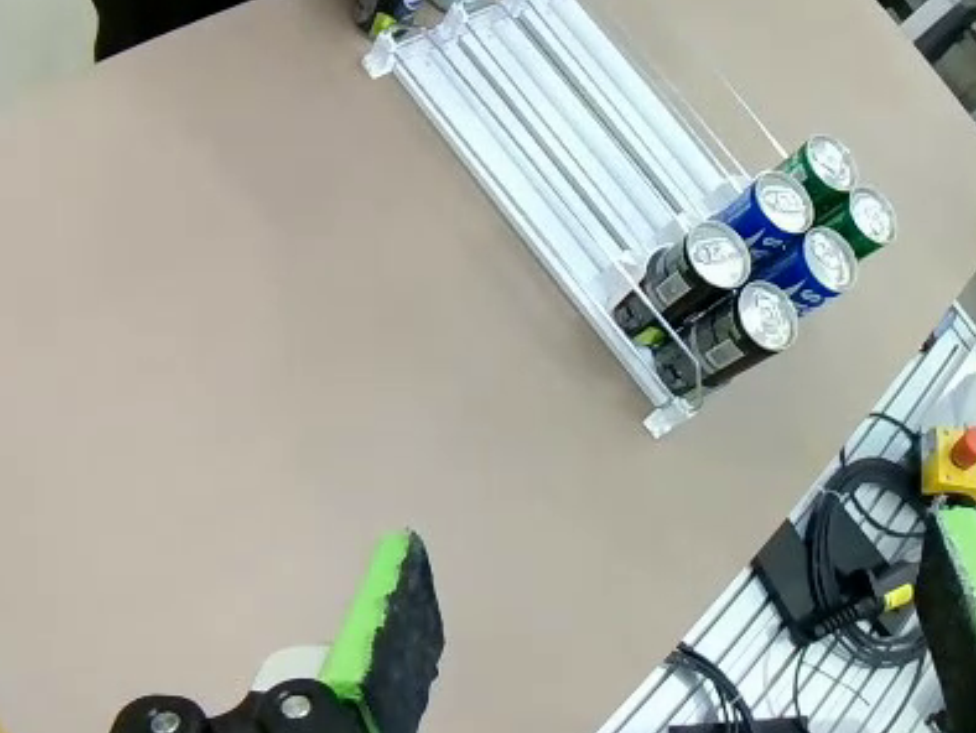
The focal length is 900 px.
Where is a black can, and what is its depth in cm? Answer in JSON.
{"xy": [746, 328], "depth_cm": 60.1}
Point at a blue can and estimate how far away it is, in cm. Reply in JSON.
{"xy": [818, 266], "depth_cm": 63.3}
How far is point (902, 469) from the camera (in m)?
0.99
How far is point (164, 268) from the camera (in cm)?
54.9
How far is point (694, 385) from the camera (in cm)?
67.1
